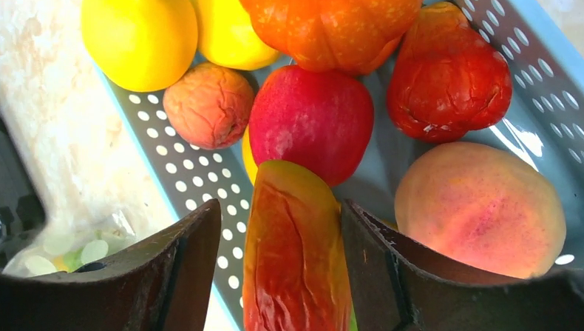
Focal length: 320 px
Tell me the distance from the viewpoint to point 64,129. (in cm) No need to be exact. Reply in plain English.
The distance from the camera to point 64,129 is 41 centimetres.
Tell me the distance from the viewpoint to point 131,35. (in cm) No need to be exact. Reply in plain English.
The distance from the camera to point 131,35 is 17 centimetres.
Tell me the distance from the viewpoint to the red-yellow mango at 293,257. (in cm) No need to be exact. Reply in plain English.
The distance from the camera to the red-yellow mango at 293,257 is 13 centimetres.
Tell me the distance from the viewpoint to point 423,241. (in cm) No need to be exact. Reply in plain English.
The distance from the camera to point 423,241 is 15 centimetres.
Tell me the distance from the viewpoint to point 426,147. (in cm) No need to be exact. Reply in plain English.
The distance from the camera to point 426,147 is 21 centimetres.
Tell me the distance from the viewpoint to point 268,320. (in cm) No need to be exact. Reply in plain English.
The distance from the camera to point 268,320 is 12 centimetres.
